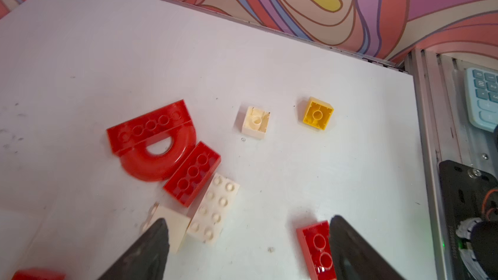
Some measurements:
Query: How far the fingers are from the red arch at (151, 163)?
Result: 180 millimetres
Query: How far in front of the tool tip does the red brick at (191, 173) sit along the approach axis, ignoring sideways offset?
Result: 119 millimetres
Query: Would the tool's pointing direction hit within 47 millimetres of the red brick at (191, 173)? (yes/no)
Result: No
